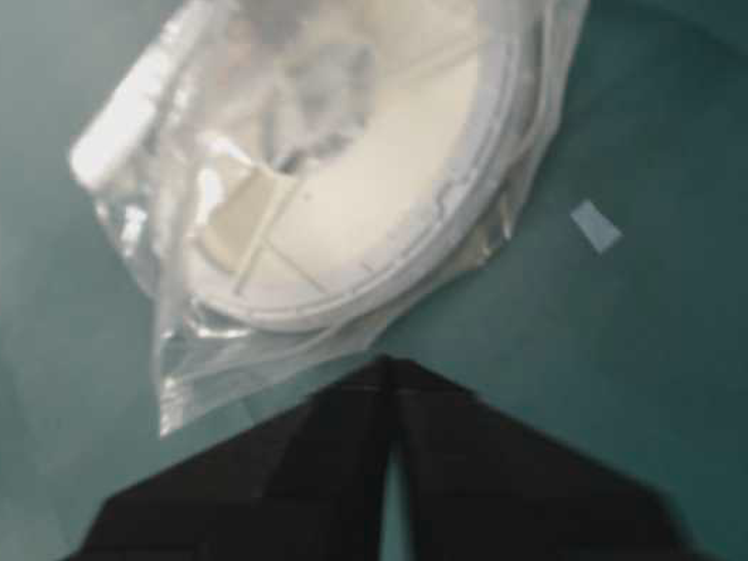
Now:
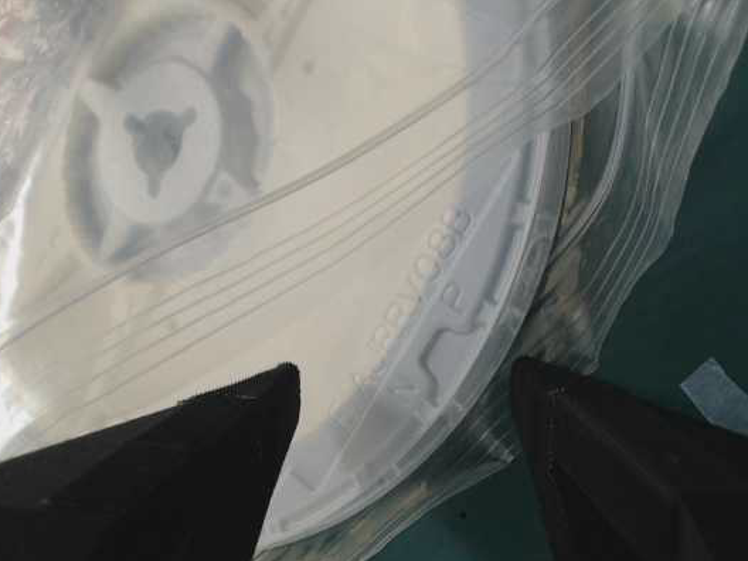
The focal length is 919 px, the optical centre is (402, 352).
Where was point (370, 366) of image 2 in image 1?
[410, 206]
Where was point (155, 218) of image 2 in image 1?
[307, 142]
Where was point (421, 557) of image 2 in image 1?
[425, 308]
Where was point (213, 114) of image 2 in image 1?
[346, 87]
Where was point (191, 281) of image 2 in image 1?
[322, 173]
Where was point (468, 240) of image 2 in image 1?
[466, 138]
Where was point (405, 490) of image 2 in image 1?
[421, 274]
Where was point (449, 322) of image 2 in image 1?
[453, 179]
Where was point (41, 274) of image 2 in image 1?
[238, 178]
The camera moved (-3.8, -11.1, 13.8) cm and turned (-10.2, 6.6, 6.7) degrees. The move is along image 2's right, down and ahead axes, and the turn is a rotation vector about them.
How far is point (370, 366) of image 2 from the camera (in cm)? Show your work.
Same point in image 1: (410, 206)
Lens distortion: small
Corrected for the turn = (410, 206) rotated by (10.2, -6.6, -6.7) degrees = (274, 36)
Disparity in y = 36 - 366 = -330 px
Pixels from centre = 36 - 352 = -316 px
Depth = (focal length * move down - pixels from centre * move ahead) / disparity = (919 * (-11.1) - (-316) * 13.8) / (-330) = (-10200.9 - (-4360.8)) / (-330) = -5840.1 / (-330) = 17.7 cm
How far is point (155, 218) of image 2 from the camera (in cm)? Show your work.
Same point in image 1: (307, 142)
Lens distortion: small
Corrected for the turn = (307, 142) rotated by (10.2, -6.6, -6.7) degrees = (153, -25)
Disparity in y = -25 - 218 = -243 px
Pixels from centre = -25 - 352 = -377 px
Depth = (focal length * move down - pixels from centre * move ahead) / disparity = (919 * (-11.1) - (-377) * 13.8) / (-243) = (-10200.9 - (-5202.6)) / (-243) = -4998.3 / (-243) = 20.6 cm
